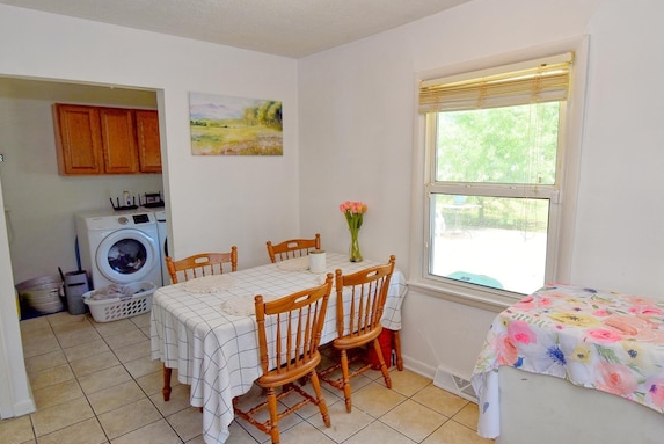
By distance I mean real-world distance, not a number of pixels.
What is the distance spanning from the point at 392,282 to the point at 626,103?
63.4 inches

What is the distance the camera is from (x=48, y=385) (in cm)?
270

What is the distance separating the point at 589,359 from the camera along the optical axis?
1.36m

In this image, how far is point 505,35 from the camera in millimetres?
2151

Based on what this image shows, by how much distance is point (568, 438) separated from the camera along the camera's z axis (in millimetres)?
1451

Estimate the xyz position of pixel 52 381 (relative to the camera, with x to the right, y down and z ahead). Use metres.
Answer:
(-1.88, 1.08, 2.74)

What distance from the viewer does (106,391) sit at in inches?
104

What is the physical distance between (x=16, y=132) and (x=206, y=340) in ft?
11.4

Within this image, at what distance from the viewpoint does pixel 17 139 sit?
12.8ft

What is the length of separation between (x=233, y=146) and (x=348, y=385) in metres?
1.99

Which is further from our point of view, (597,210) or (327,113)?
(327,113)

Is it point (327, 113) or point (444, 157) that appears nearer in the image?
point (444, 157)

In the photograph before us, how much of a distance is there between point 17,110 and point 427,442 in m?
4.49

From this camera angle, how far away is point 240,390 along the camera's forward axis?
75.7 inches

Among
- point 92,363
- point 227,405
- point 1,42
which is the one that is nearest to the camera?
point 227,405

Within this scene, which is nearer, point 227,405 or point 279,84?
point 227,405

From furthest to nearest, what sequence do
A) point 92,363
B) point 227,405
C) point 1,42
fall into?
point 92,363 > point 1,42 > point 227,405

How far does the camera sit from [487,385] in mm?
1619

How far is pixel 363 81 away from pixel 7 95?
11.1 feet

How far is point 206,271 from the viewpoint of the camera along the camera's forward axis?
10.1 ft

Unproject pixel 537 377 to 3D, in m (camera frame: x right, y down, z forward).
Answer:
(0.78, 0.59, 1.50)

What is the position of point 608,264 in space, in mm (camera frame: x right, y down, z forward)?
(1303, 202, 1866)

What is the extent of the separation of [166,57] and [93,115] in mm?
1721
